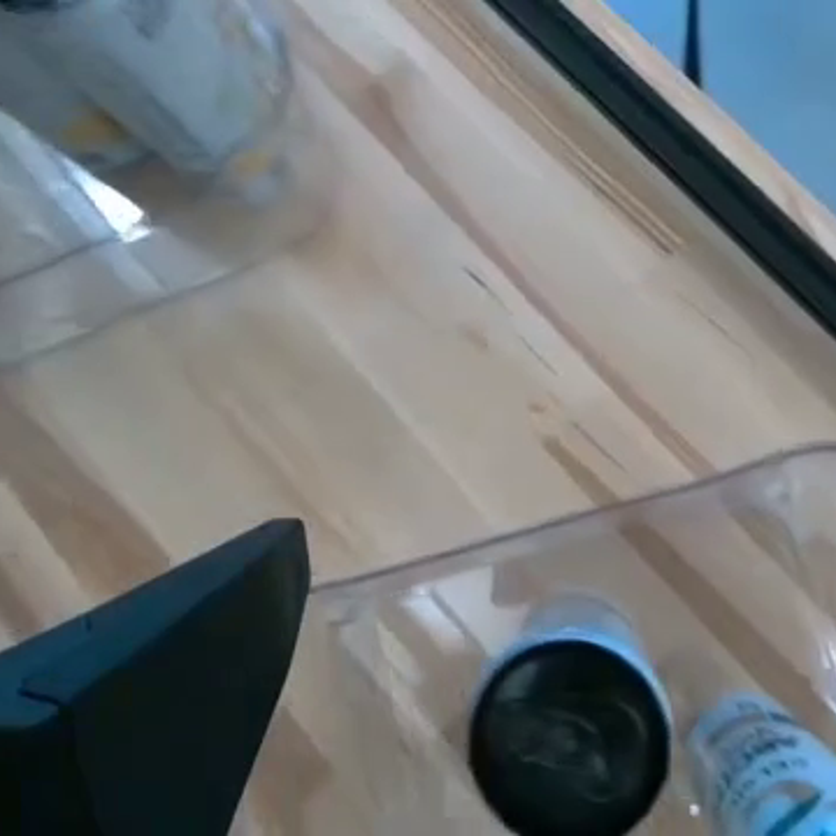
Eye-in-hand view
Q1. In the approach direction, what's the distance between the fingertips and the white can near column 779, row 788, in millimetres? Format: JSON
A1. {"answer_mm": 77}

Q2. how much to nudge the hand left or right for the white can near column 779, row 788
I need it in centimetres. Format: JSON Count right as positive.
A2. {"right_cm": 6.8}

